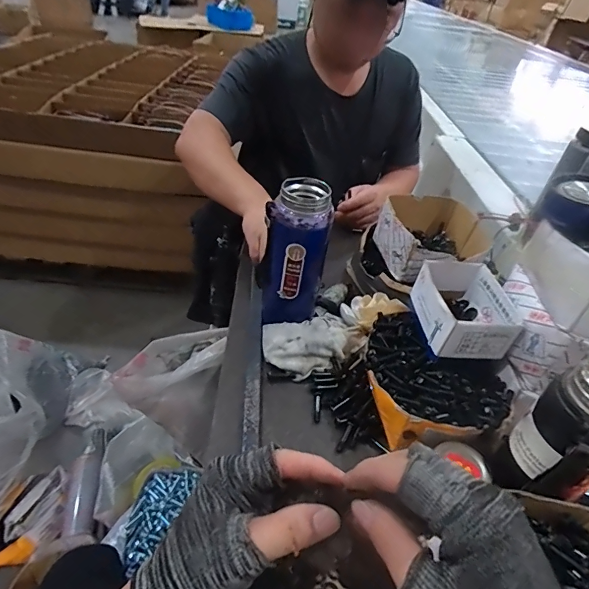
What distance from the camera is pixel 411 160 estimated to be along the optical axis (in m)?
1.09

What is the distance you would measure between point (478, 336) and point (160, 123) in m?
1.16

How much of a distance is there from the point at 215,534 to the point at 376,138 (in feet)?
3.18

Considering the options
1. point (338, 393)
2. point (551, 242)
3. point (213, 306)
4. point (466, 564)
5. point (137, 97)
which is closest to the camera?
point (466, 564)

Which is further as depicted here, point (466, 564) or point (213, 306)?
point (213, 306)

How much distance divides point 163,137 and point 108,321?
65.0 cm

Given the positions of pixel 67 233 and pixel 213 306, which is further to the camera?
pixel 67 233

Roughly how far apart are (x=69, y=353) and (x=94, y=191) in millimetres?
497

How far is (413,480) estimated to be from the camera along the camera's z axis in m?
0.21

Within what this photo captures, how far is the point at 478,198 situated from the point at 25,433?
117.9 centimetres

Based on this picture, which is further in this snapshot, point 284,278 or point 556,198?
point 284,278

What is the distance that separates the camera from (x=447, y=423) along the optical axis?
436 mm

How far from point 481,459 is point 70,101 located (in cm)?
139.6

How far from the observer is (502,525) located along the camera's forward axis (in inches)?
7.33

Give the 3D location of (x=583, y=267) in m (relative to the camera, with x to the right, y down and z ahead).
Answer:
(0.277, -0.026, 0.386)

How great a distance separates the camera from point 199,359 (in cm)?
73.2

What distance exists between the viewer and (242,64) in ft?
2.90

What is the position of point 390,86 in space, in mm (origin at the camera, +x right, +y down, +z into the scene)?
(229, -497, 963)

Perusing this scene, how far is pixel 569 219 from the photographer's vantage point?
0.41 m

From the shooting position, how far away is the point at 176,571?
242 millimetres

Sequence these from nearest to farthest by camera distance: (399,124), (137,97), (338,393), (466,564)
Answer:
(466,564) → (338,393) → (399,124) → (137,97)

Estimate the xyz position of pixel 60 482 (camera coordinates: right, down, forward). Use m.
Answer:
(-0.547, 0.438, 0.941)

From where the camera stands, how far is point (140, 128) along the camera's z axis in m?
1.20
